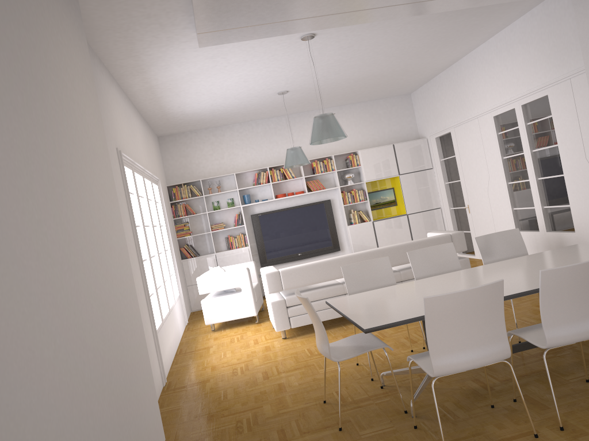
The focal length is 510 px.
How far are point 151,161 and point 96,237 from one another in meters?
5.38

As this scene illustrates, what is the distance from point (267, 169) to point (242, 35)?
17.3 feet

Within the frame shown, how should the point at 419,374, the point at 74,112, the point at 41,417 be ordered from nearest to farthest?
1. the point at 41,417
2. the point at 74,112
3. the point at 419,374

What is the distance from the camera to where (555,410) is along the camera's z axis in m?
3.15

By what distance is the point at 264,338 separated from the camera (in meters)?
6.51

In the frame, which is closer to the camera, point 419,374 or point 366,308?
point 366,308

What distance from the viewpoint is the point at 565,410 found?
3120 mm

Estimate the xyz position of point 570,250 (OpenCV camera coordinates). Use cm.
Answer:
(240, 35, 444)

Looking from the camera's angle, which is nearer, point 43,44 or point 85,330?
point 85,330

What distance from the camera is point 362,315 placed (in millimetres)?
3528

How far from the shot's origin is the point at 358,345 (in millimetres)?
3694

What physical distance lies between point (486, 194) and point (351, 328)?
3.99m

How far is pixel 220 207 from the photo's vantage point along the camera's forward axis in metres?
10.2

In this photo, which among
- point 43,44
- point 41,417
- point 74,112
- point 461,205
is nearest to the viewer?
point 41,417

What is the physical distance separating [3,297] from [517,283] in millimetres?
3142

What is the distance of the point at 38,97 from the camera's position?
8.06ft

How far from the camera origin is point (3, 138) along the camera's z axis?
76.1 inches

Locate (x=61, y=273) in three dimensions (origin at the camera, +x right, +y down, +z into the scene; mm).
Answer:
(-1043, 284, 2286)

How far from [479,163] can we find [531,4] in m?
2.91

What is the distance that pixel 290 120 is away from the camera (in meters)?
10.5

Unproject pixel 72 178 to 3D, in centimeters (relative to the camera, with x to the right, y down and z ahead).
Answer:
(-120, -17, 277)

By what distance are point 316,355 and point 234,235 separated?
5218 mm

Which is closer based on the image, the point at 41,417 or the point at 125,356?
the point at 41,417
